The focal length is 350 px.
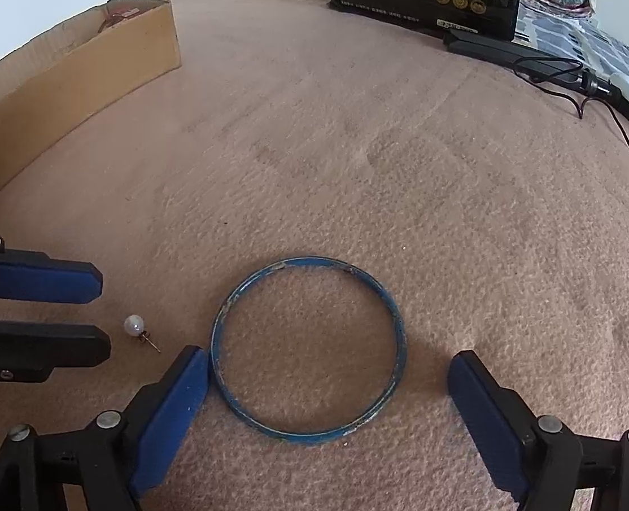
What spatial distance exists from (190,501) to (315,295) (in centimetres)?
8.9

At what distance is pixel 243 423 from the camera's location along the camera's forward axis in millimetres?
104

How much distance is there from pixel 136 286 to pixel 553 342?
17.6 cm

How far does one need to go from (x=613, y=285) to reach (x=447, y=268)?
0.330 ft

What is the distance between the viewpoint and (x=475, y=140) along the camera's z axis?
0.193 meters

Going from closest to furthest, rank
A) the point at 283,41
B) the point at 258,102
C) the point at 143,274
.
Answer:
the point at 143,274, the point at 258,102, the point at 283,41

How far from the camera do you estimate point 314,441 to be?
0.100 meters

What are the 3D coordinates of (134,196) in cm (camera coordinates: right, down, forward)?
(-9.5, -3.1, 16.4)

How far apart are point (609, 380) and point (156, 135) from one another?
0.915 ft

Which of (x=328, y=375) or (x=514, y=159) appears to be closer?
(x=328, y=375)

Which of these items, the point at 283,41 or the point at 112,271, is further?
the point at 283,41

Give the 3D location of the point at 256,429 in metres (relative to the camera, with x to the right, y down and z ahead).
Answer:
(-0.019, 0.057, 0.103)

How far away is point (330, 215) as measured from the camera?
15.5cm

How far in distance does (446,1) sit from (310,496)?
411 millimetres

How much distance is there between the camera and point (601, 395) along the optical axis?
0.100 m

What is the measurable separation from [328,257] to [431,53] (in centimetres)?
26.3

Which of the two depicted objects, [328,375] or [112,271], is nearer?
[328,375]

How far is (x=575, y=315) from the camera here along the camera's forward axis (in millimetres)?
123

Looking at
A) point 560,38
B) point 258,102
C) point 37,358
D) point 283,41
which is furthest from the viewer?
point 560,38

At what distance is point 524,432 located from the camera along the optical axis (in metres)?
0.063

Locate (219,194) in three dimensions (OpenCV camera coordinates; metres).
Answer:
(-0.046, -0.029, 0.162)

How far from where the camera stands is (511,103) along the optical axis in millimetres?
231

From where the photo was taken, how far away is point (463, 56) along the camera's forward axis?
11.12 inches
